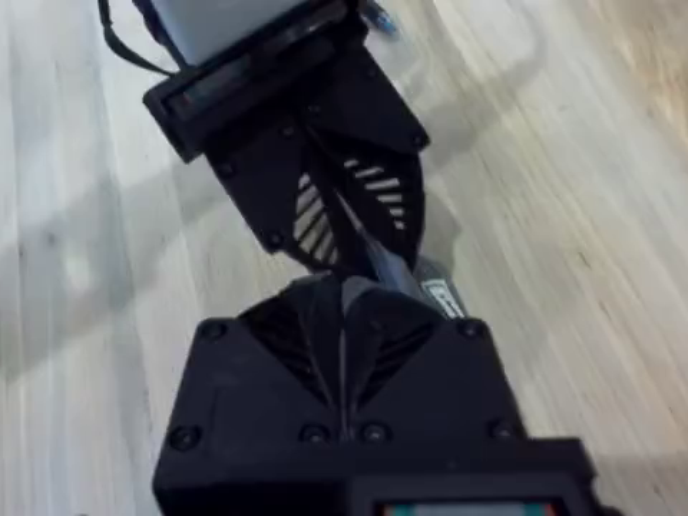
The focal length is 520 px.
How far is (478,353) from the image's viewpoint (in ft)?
0.46

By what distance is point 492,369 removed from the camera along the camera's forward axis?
0.439ft

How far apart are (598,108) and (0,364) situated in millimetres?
444

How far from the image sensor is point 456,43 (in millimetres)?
373

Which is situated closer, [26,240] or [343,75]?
[343,75]

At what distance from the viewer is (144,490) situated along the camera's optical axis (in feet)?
1.05

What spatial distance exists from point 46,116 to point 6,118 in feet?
0.14

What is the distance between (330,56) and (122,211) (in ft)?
0.80

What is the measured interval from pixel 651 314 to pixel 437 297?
0.403ft

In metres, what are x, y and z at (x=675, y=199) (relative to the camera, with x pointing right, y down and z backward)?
(0.190, -0.033, -0.302)

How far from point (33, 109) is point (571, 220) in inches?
17.42

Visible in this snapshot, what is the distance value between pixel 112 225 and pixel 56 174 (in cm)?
8.0

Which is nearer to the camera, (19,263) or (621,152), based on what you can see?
(621,152)

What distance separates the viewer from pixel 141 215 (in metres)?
0.39

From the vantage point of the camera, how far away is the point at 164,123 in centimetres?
20.5

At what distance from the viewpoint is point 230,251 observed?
1.183 ft

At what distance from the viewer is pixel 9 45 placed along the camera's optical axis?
19.26 inches

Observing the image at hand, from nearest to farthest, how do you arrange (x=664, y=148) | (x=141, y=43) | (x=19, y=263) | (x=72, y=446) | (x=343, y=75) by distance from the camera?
(x=343, y=75) < (x=664, y=148) < (x=72, y=446) < (x=19, y=263) < (x=141, y=43)

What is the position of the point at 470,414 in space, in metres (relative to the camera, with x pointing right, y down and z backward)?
(0.029, 0.036, -0.122)

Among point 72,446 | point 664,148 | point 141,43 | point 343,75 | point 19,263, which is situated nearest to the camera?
point 343,75

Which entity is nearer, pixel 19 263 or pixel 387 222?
pixel 387 222

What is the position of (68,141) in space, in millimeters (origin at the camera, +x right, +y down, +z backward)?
(-228, -97, -430)

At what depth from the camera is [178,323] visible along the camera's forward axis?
1.155 feet
